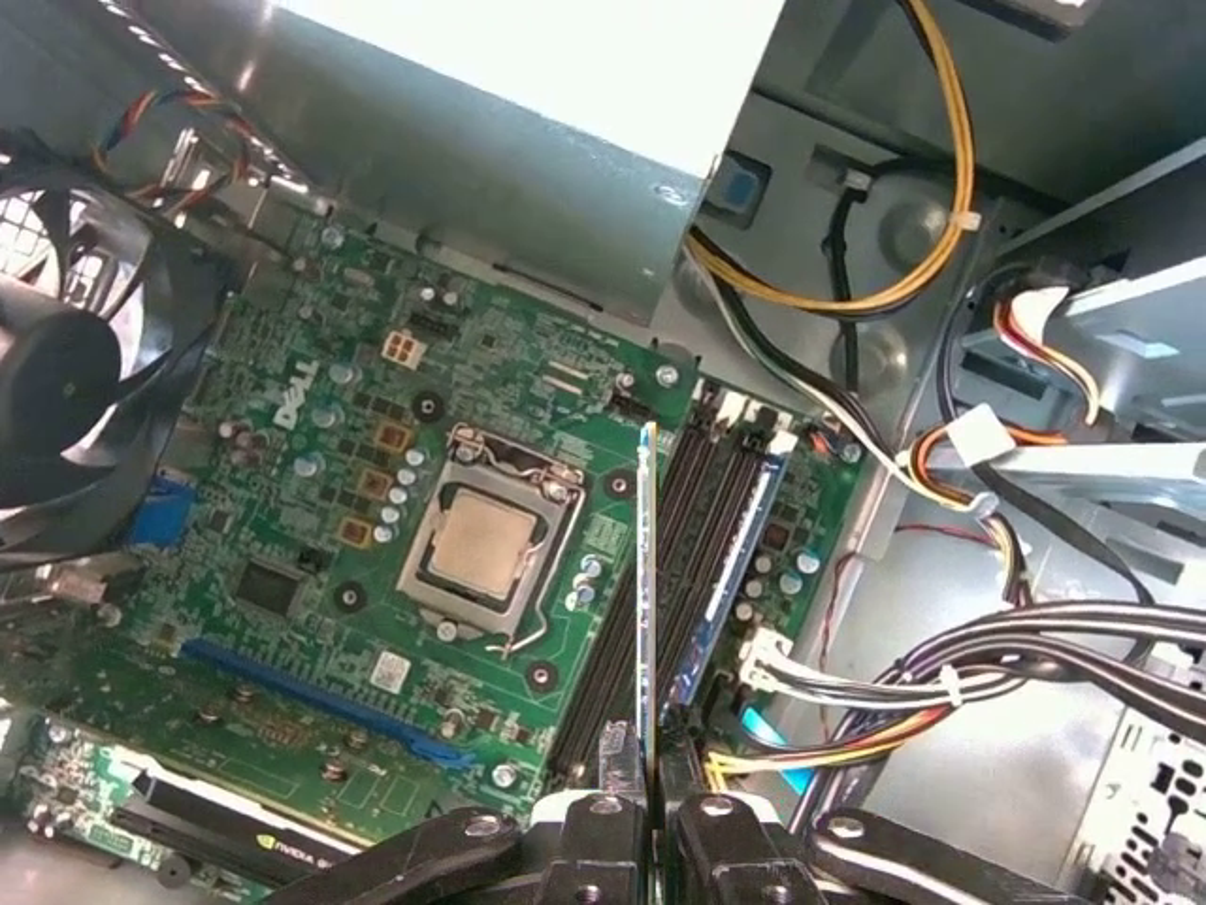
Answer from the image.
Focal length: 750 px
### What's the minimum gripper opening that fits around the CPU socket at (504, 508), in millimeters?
50 mm

